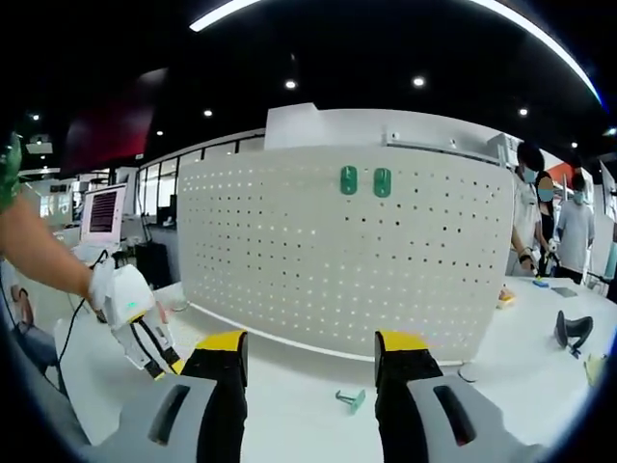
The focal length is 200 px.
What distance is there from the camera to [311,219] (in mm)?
326

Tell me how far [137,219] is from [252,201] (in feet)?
17.303

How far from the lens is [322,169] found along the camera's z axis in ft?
1.018

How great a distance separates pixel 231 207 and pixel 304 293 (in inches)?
8.43

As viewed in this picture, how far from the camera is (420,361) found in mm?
65

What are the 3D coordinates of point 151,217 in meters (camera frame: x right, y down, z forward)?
(-4.149, -0.551, 4.079)

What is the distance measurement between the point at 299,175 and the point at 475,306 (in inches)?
15.02

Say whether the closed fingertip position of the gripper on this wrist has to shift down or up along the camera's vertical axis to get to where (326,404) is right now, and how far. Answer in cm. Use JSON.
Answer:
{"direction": "down", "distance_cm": 18.4}

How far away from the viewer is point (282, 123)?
8.622ft

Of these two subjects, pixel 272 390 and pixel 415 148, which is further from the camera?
pixel 415 148

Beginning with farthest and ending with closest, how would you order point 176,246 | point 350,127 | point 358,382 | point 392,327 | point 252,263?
1. point 350,127
2. point 176,246
3. point 252,263
4. point 392,327
5. point 358,382

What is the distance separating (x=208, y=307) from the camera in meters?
0.440

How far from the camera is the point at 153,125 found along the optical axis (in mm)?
2975

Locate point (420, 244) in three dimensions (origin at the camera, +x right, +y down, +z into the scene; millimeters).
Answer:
(164, 9, 277)

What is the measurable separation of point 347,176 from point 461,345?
14.70 inches

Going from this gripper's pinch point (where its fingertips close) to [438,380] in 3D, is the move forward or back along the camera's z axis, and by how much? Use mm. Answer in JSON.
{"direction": "back", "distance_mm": 80}

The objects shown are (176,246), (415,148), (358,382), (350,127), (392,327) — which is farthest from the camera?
(350,127)

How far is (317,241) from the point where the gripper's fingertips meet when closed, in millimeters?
207

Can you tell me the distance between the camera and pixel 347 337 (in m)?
0.333

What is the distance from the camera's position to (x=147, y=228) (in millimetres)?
2176

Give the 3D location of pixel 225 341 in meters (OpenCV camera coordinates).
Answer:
(-0.044, 0.053, 0.088)

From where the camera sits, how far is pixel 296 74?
83.80 inches

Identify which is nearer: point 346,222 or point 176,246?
point 346,222

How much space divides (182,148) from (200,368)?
229.81 inches

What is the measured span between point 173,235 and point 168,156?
165.92 inches

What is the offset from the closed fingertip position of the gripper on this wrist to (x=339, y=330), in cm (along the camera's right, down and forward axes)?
(3.9, 10.8, 20.8)

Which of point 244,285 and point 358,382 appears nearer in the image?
point 358,382
